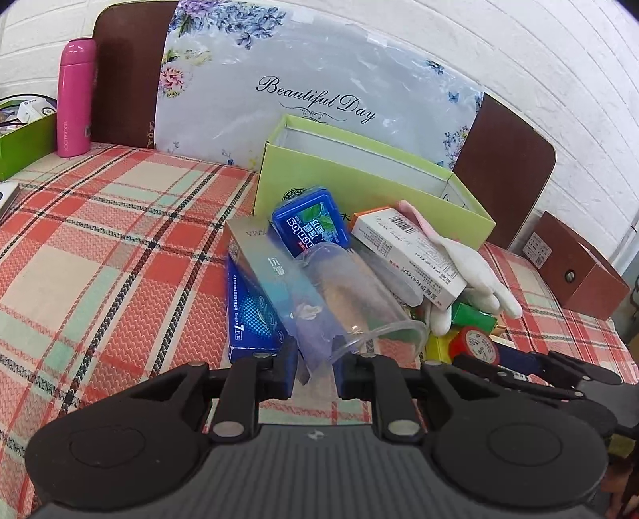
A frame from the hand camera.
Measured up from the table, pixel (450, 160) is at 102 millimetres.
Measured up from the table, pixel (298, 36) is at 205 millimetres.
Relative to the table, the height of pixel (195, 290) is 0 millimetres.
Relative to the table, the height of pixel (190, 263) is 0 millimetres.
